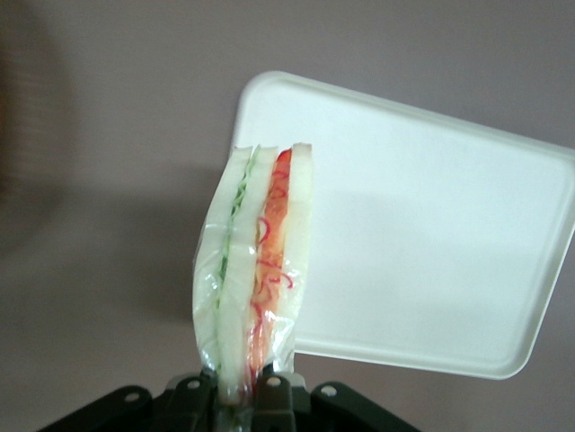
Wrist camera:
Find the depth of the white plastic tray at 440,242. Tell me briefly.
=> Estimated at 36.9 centimeters.
